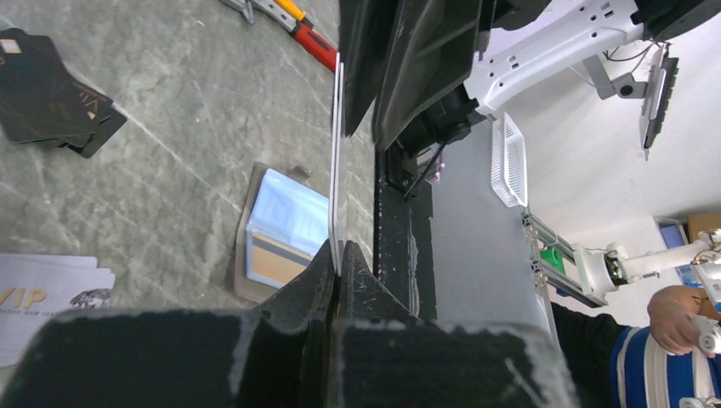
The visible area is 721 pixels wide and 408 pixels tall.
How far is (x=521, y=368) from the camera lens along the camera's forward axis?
0.031m

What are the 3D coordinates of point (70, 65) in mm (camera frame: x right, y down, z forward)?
(-240, -118, 302)

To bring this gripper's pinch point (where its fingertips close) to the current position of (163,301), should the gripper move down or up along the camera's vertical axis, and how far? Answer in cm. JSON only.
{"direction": "down", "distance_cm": 5.8}

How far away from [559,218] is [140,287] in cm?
219.0

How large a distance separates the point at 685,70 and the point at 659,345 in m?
0.805

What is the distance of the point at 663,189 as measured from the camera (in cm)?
172.5

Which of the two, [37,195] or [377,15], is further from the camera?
[37,195]

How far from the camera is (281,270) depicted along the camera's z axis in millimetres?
342

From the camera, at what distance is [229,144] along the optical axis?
0.384m

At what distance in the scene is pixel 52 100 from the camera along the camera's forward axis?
10.85 inches

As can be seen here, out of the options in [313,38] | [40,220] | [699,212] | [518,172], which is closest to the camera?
[40,220]

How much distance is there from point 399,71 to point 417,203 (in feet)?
1.535

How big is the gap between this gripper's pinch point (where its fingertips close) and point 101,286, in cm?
21.7

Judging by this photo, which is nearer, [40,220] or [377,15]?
[377,15]

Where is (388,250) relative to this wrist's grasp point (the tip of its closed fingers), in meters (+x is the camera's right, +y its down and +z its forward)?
(0.046, 0.043, 0.356)

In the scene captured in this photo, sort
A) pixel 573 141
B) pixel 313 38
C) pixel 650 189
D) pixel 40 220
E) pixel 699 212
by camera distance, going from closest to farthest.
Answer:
1. pixel 40 220
2. pixel 313 38
3. pixel 573 141
4. pixel 650 189
5. pixel 699 212

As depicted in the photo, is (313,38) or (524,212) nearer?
(313,38)

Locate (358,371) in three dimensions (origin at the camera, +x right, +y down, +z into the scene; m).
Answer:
(0.000, 0.014, 0.031)

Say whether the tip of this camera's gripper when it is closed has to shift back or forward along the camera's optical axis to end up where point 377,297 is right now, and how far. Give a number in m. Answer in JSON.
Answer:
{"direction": "back", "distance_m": 0.062}

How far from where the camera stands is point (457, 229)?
2.155 ft

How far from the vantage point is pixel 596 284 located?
3.265ft

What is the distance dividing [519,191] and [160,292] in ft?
2.615

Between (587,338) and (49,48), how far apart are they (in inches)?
49.53

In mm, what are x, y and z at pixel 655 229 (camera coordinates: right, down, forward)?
(1681, 134, 2058)

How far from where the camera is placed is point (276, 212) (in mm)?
382

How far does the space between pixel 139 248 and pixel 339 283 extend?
0.845ft

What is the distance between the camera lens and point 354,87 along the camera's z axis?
0.458 ft
